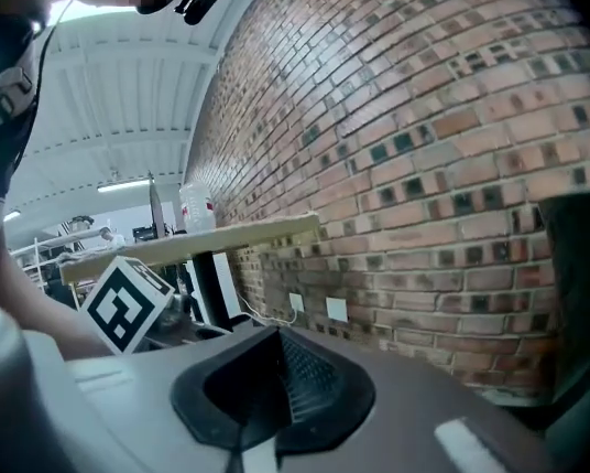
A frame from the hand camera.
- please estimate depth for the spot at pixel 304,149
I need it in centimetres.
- Approx. 61.1cm.
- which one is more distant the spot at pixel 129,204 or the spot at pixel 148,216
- The spot at pixel 148,216.
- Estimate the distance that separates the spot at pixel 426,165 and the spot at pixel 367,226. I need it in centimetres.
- Approx. 22.9cm.
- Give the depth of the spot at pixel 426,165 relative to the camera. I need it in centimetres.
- Approx. 33.8cm.
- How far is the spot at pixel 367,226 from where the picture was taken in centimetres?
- Approx. 48.8cm.
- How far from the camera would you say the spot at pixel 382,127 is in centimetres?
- Approx. 39.3cm.
